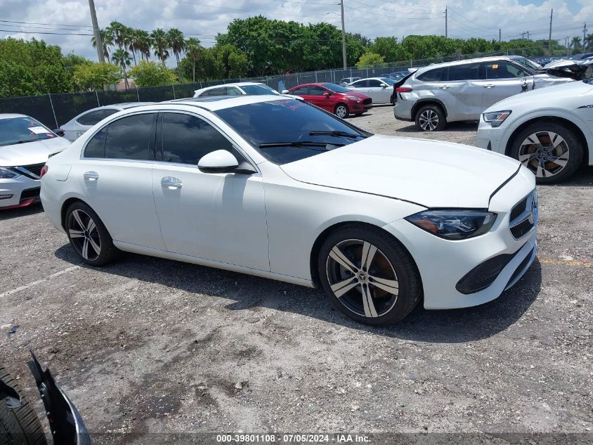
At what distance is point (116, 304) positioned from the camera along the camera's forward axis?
441 centimetres

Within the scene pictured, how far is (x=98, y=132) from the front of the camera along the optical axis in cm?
512

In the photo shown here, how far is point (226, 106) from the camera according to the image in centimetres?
439

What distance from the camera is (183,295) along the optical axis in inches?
176

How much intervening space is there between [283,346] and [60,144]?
25.3 ft

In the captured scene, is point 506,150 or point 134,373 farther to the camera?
point 506,150

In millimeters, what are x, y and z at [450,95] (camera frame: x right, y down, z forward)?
(3721, -3065, 12154)

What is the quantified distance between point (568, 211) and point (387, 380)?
148 inches

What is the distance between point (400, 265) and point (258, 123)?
5.94 ft

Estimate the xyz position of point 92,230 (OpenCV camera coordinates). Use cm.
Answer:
(-210, 9, 516)

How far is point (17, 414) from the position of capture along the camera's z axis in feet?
5.71

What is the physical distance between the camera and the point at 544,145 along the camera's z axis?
642 cm

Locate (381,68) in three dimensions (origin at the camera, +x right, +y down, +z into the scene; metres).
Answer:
(7.78, -14.14, 46.09)

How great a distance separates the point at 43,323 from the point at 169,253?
1165mm

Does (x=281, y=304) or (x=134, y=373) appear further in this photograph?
(x=281, y=304)

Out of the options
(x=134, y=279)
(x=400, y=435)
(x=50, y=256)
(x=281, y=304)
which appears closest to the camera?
(x=400, y=435)

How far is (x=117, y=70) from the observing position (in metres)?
39.6

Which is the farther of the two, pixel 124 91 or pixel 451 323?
pixel 124 91

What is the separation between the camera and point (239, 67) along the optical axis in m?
67.8

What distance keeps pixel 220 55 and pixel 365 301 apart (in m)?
68.1

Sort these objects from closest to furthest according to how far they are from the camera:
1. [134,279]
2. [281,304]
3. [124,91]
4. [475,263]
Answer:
[475,263] → [281,304] → [134,279] → [124,91]

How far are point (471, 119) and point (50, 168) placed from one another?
978 centimetres

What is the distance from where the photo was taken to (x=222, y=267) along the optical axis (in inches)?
166
